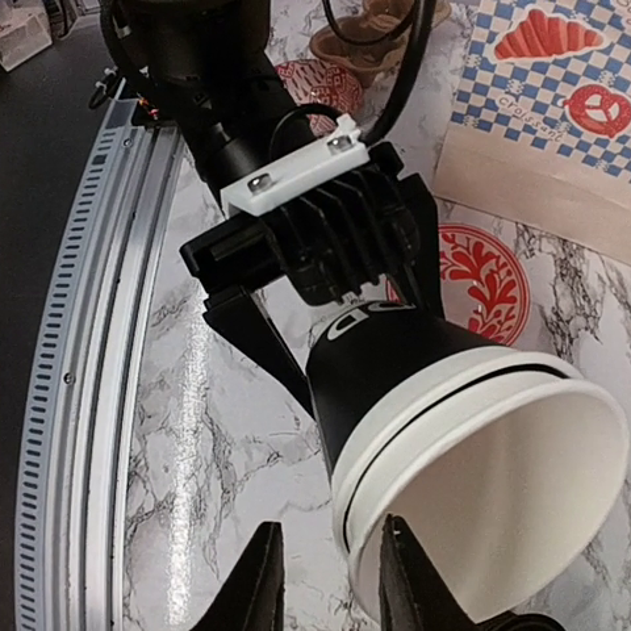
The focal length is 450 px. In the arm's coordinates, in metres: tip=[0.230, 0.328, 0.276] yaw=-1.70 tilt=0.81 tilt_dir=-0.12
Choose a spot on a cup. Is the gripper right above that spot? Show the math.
Cup: at (473, 406)
Where the gripper would land: (332, 540)
Gap right in the image ≈ 0.031 m
Gap up in the image ≈ 0.028 m
Image right, in the arm's axes = (cos(yaw), sin(yaw)) = (cos(-1.70), sin(-1.70)) = (-0.129, -0.992)
Image up, in the arm's axes = (-sin(yaw), cos(yaw)) = (0.992, -0.129)
Move = gap right · image right + gap up · image up = 0.031 · (-0.129, -0.992) + 0.028 · (0.992, -0.129) = (0.024, -0.034) m
Goal = tip + move = (0.230, 0.328) + (0.024, -0.034) = (0.254, 0.294) m
Length of the move = √(0.024² + (-0.034)²) = 0.042 m
Lined up (within 0.02 m)? 0.042 ≥ 0.02, so no
